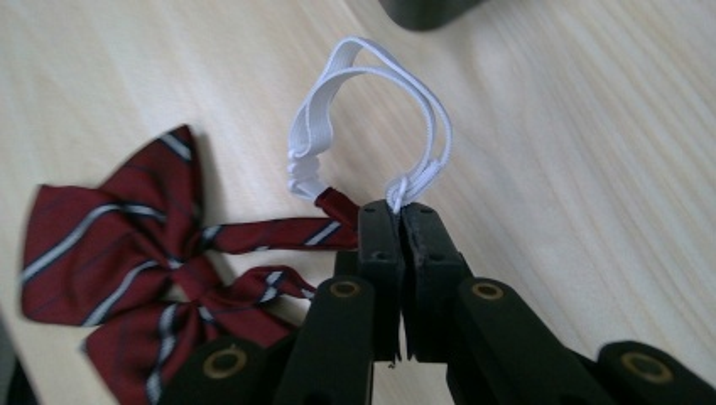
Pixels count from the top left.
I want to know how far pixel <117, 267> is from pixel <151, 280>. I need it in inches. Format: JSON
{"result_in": 0.7}
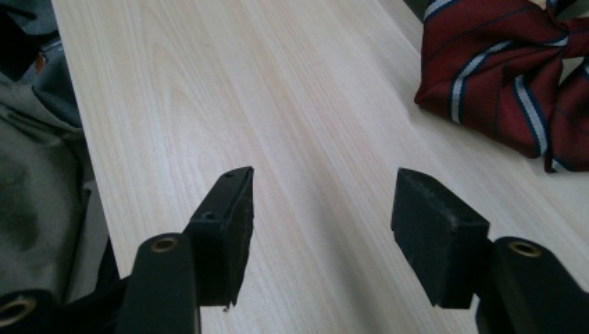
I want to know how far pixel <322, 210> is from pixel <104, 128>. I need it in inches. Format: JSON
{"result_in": 6.2}
